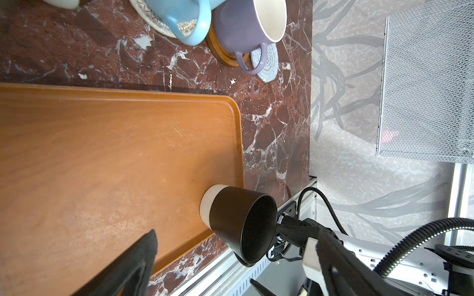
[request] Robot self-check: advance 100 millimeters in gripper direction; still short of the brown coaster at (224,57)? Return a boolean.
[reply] true
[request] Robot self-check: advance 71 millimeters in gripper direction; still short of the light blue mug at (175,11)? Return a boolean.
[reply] true
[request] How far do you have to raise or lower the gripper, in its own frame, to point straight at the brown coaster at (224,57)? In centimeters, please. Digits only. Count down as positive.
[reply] -8.9
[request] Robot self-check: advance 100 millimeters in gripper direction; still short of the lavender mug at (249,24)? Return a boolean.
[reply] true
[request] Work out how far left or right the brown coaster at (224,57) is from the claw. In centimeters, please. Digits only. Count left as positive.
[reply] 1.6
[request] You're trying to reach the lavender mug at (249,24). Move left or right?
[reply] right
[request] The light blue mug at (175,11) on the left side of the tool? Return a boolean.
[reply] true
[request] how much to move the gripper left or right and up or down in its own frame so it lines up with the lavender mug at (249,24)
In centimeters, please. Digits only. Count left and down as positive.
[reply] -2.1, -12.7
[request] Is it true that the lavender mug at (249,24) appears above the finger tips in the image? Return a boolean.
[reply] true
